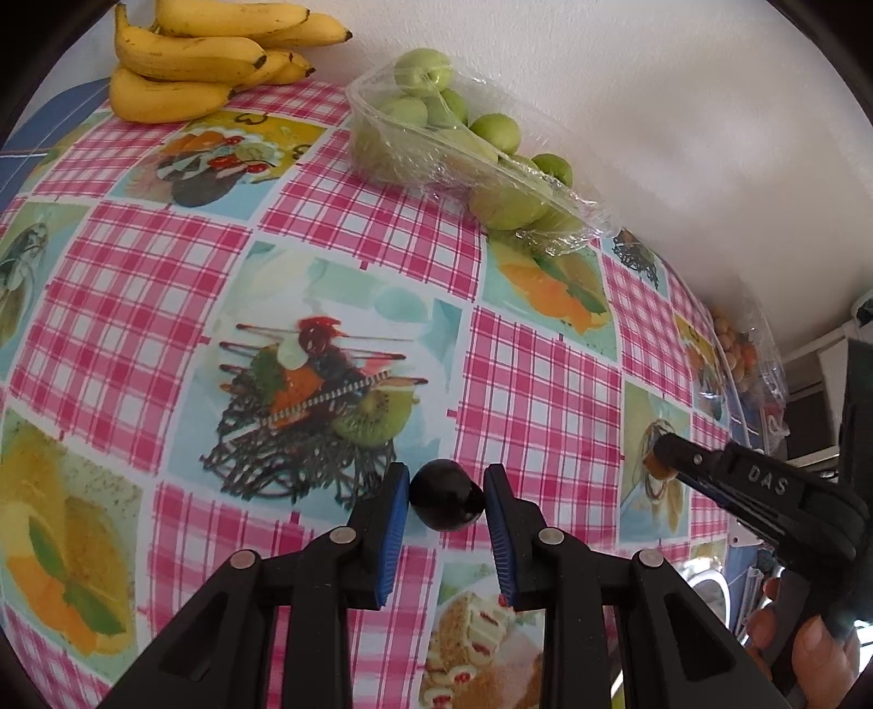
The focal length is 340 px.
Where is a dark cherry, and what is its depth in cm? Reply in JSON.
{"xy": [447, 500], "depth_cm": 11.0}
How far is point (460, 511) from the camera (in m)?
0.112
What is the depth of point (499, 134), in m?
0.198
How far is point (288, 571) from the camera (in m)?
0.064
